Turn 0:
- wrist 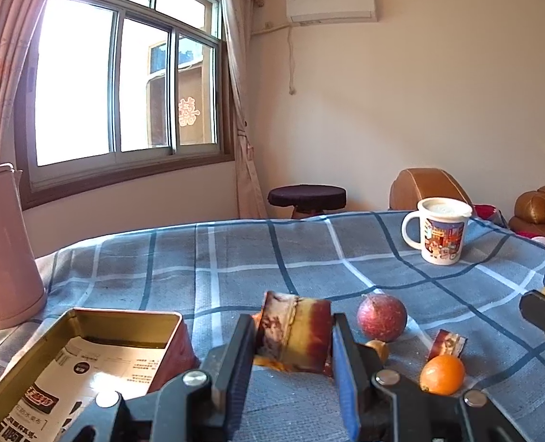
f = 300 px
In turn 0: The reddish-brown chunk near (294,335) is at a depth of 103 millimetres.
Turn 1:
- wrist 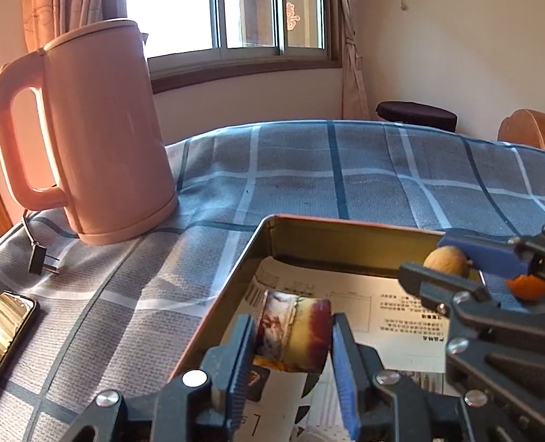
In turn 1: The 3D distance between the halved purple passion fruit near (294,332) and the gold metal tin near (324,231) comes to 112 millimetres.
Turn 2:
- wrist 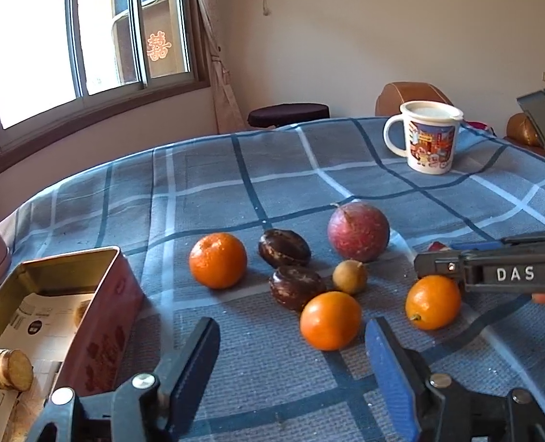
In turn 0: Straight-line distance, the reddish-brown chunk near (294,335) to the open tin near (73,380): 255 millimetres.
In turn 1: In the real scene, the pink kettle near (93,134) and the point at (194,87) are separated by 1025 millimetres, point to point.
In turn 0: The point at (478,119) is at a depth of 1967 millimetres.
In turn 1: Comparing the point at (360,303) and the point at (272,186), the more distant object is the point at (272,186).
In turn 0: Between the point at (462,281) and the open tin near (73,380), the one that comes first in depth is the open tin near (73,380).
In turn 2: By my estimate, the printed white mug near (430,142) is 367 millimetres from the camera.
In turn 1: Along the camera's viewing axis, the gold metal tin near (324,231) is 207 millimetres out.
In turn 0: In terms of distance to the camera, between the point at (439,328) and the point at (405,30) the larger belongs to the point at (405,30).
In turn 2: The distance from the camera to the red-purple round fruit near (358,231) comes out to 217 millimetres.
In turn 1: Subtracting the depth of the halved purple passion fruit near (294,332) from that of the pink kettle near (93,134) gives 136 millimetres.
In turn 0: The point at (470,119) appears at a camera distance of 1996 millimetres.
